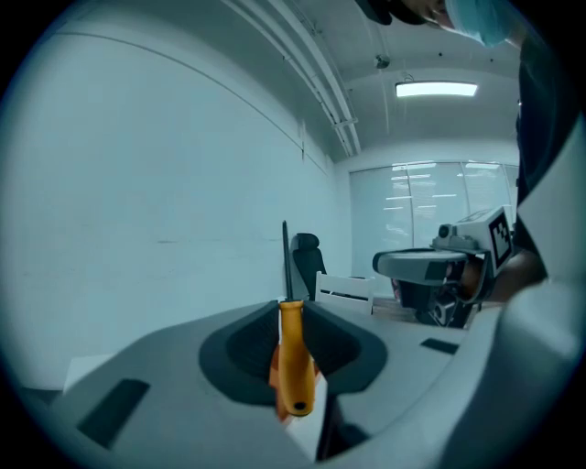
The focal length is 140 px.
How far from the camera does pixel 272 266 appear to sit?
1.022 meters

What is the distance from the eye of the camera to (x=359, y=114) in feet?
6.774

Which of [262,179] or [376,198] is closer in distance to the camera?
[262,179]

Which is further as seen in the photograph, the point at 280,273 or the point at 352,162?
the point at 352,162

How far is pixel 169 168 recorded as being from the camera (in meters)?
0.459

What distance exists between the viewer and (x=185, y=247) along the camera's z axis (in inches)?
20.99

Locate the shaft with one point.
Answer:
[287, 260]

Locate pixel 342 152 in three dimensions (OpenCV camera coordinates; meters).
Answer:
(0.994, -1.610, 2.388)

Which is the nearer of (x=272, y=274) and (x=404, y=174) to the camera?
(x=272, y=274)

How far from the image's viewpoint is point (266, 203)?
99.0 cm

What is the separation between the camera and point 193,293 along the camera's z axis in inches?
21.50

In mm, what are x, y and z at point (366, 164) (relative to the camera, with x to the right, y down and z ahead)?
(1349, -1272, 2170)

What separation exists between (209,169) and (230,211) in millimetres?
256

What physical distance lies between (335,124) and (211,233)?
199.9cm

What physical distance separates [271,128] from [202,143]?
27.30 inches

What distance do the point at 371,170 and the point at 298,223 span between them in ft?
6.221

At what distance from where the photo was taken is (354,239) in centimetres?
231.7

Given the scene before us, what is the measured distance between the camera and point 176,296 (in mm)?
477
